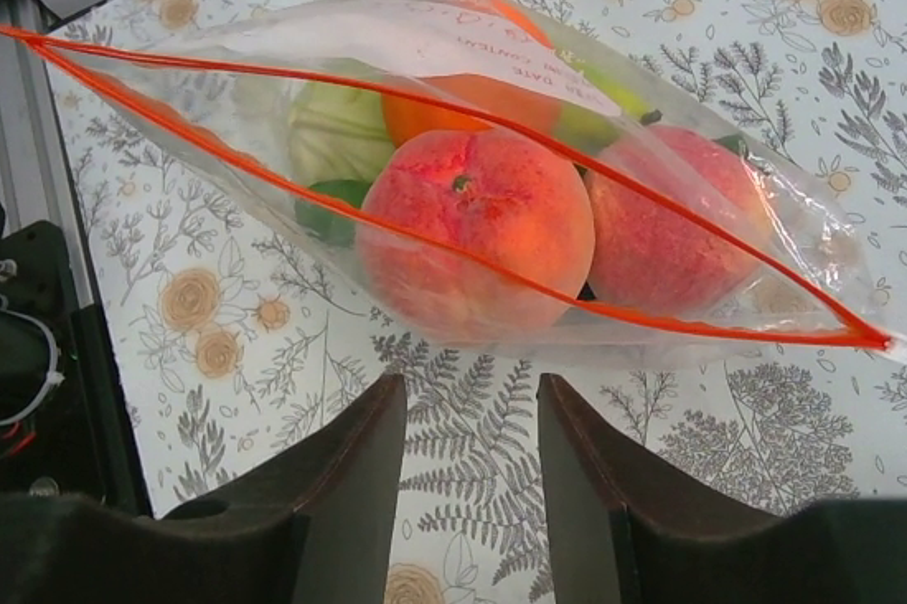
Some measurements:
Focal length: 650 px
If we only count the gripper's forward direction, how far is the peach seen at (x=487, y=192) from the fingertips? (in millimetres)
66 millimetres.

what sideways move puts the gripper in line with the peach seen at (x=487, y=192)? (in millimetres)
Right: 5 millimetres.

